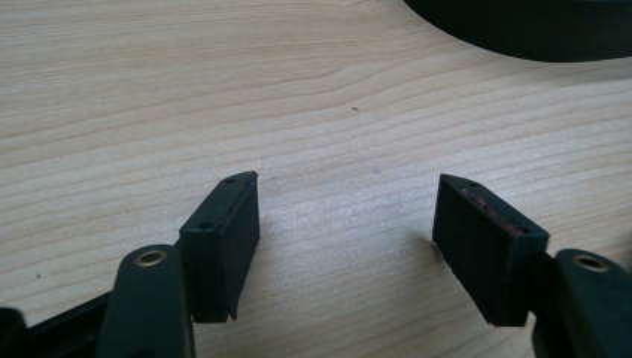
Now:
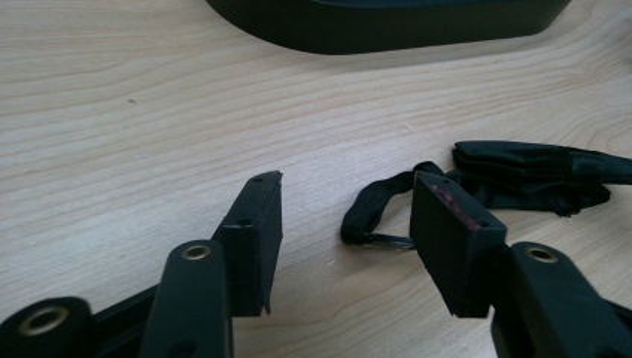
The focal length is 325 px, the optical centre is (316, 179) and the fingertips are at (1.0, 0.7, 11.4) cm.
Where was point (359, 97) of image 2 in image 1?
[603, 114]
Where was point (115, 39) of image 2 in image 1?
[329, 45]
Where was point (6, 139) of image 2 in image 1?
[251, 143]
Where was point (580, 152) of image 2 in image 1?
out of view
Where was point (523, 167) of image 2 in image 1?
out of view
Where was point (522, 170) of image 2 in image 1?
out of view
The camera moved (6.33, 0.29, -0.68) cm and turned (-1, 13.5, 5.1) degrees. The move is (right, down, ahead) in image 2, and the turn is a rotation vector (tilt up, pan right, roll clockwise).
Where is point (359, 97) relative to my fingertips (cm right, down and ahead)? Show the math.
In image 1: (603, 114)
Lens distortion: small
Without the rotation = (603, 114) rotated by (1, -13.5, -5.1) degrees = (484, 100)
Shift in x = 484 - 359 = 125 px
Pixels from centre = 484 - 316 = 168 px
Depth = (focal length * move right - pixels from centre * move ahead) / shift = (325 * 6.33 - 168 * (-0.68)) / 125 = (2057.25 - (-114.24)) / 125 = 2171.49 / 125 = 17.4 cm
Right of the camera = (x - centre x) * depth / focal length = (359 - 316) * 17.4 / 325 = 2.3 cm
Down from the camera = (y - centre y) * depth / focal length = (97 - 179) * 17.4 / 325 = -4.4 cm
From the fingertips = (right, down, depth) - fingertips = (2.3, -4.4, 17.4) - (1.0, 0.7, 11.4) = (1.3, -5.1, 6.0) cm
If I closed now, would that point be between the fingertips? no
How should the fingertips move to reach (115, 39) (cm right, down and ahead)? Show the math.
In image 1: (329, 45)
Lens distortion: small
Without the rotation = (329, 45) rotated by (1, -13.5, -5.1) degrees = (239, 38)
Shift in x = 239 - 115 = 124 px
Pixels from centre = 239 - 316 = -77 px
Depth = (focal length * move right - pixels from centre * move ahead) / shift = (325 * 6.33 - (-77) * (-0.68)) / 124 = (2057.25 - 52.36) / 124 = 2004.89 / 124 = 16.2 cm
Right of the camera = (x - centre x) * depth / focal length = (115 - 316) * 16.2 / 325 = -10.0 cm
Down from the camera = (y - centre y) * depth / focal length = (39 - 179) * 16.2 / 325 = -7.0 cm
From the fingertips = (right, down, depth) - fingertips = (-10.0, -7.0, 16.2) - (1.0, 0.7, 11.4) = (-11.0, -7.7, 4.8) cm
If I closed now, would that point be between the fingertips? no
